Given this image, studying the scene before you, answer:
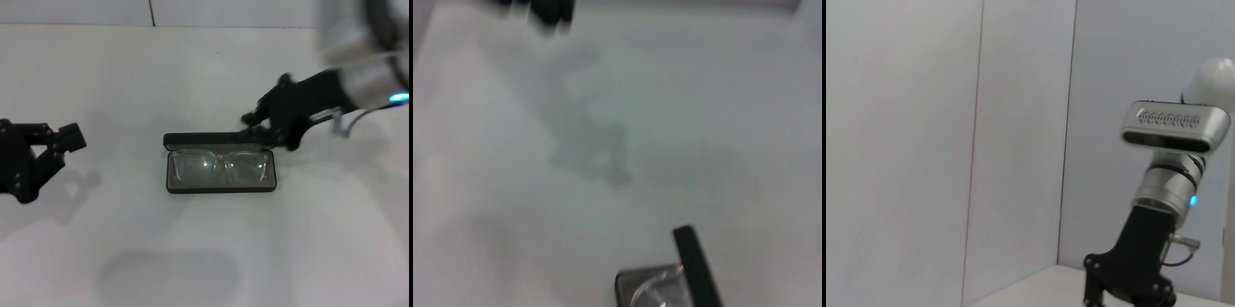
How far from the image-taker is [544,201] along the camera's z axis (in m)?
0.394

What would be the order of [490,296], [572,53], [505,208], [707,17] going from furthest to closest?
[707,17] > [572,53] > [505,208] > [490,296]

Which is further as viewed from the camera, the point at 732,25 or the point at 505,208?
the point at 732,25

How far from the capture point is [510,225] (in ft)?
1.224

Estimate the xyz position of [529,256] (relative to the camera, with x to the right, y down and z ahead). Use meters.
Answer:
(-0.084, 0.092, 0.354)

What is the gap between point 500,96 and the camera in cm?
49.0

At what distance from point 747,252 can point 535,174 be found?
0.754ft

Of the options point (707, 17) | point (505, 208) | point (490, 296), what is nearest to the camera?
point (490, 296)

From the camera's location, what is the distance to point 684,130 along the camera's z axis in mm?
480

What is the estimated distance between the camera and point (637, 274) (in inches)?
13.37

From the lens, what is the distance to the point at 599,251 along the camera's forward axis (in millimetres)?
362

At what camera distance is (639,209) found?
39.7 cm

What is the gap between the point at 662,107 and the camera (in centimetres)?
50.6

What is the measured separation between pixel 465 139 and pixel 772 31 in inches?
20.29

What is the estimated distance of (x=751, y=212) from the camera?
1.338 ft

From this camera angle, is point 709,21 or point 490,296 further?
point 709,21

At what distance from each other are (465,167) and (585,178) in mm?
127

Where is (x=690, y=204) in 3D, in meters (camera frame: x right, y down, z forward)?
(0.072, 0.052, 0.406)

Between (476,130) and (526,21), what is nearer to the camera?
(476,130)

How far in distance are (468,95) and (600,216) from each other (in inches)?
9.33

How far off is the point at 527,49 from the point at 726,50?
0.991 feet

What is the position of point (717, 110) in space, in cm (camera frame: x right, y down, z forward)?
(12.6, -5.9, 51.1)

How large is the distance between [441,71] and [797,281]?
478 millimetres
